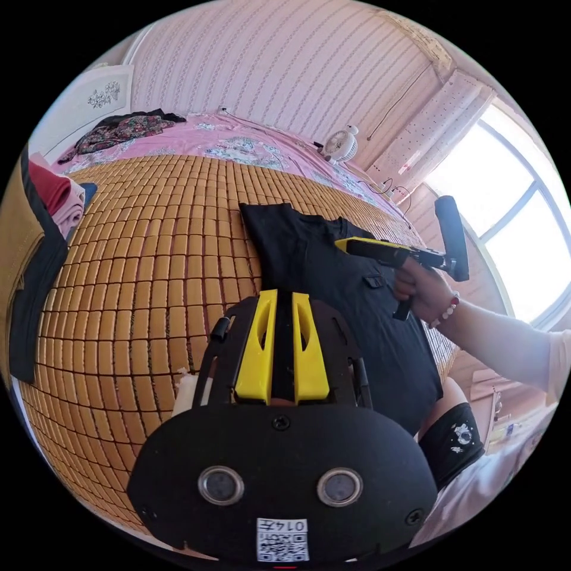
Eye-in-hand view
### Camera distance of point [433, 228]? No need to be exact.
1.34m.

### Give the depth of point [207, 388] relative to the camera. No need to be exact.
0.06m.

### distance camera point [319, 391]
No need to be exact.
0.06m.

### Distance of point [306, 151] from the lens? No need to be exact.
0.86m.

